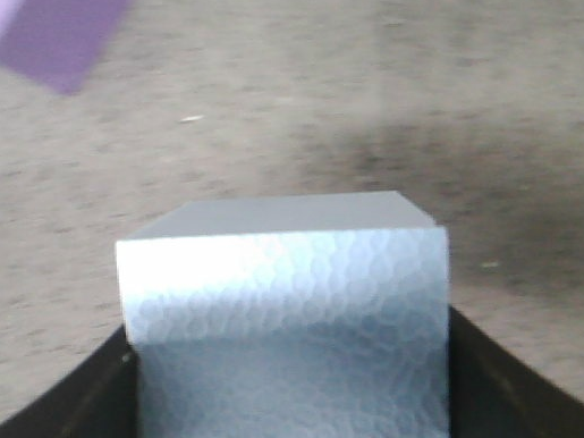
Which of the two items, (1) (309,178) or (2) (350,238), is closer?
(2) (350,238)

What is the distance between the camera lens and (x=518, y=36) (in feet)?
0.773

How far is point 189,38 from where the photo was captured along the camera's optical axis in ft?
0.848

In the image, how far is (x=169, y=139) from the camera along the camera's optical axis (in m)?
0.258

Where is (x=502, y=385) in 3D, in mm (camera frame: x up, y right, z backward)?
(-24, 30, -83)

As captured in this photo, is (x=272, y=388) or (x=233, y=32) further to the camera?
(x=233, y=32)

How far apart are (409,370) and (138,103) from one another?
0.661 ft

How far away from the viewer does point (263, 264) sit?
0.101 metres

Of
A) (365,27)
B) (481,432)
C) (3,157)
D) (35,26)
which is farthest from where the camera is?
(3,157)

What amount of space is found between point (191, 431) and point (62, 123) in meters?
0.203

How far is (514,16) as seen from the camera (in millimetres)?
236

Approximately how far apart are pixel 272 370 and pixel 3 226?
0.696 ft

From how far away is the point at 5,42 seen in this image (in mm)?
214

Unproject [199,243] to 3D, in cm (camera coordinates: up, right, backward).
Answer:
(-0.4, -1.7, -10.2)

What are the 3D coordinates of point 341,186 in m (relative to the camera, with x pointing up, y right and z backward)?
(0.014, 0.022, -0.246)

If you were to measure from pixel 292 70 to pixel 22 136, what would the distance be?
0.442 ft

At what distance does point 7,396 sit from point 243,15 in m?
0.206

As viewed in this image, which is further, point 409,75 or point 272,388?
point 409,75

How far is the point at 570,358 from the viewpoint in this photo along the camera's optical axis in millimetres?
228

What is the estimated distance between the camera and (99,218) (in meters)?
0.260

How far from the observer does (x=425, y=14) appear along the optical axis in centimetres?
24.2

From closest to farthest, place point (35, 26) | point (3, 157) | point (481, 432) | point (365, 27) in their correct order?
1. point (481, 432)
2. point (35, 26)
3. point (365, 27)
4. point (3, 157)

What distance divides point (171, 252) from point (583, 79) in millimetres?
202
